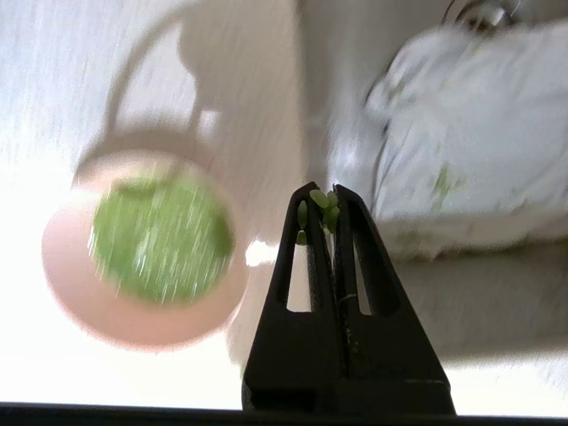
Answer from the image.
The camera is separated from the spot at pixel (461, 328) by 0.362 metres.
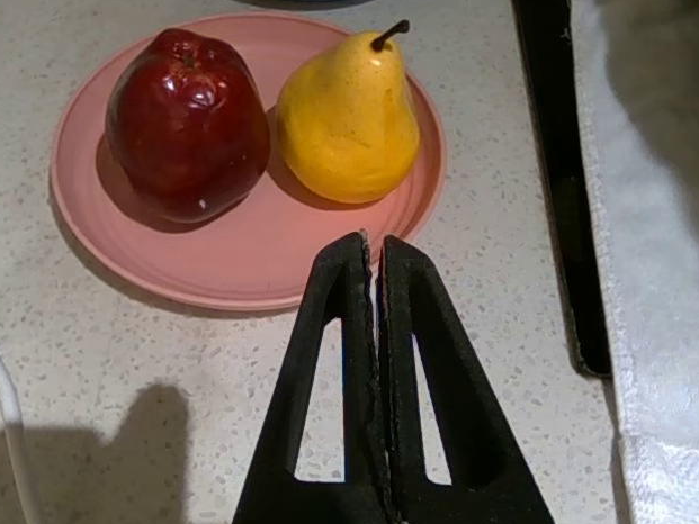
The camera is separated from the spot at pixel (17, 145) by 0.394 metres.
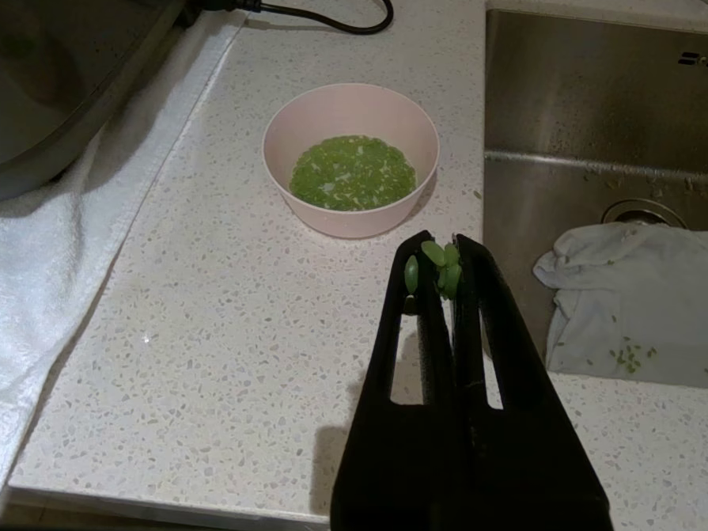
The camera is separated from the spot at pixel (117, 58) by 0.355 metres.
